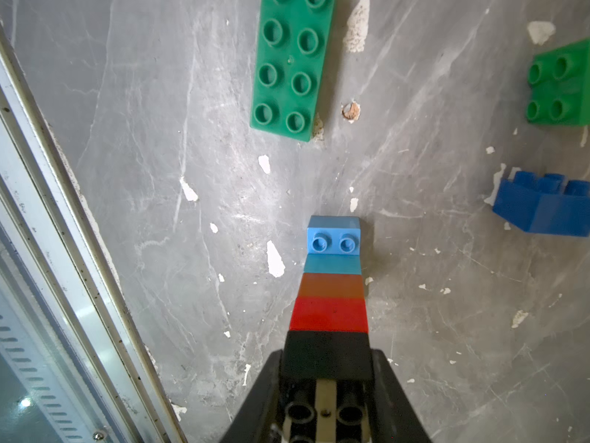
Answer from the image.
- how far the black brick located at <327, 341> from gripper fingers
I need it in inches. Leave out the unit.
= 0.5
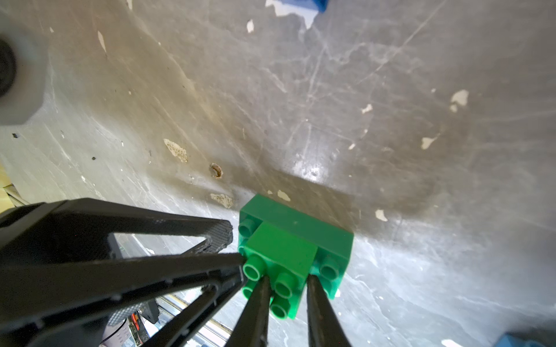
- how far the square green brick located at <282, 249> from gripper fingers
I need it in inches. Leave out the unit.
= 0.8
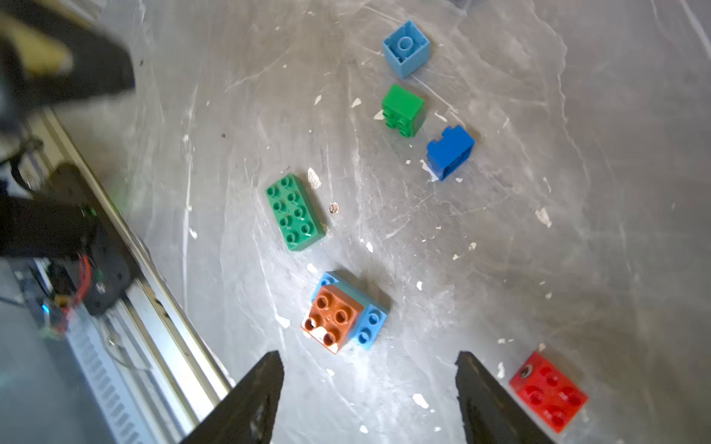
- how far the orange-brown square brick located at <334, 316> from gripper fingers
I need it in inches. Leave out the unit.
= 3.7
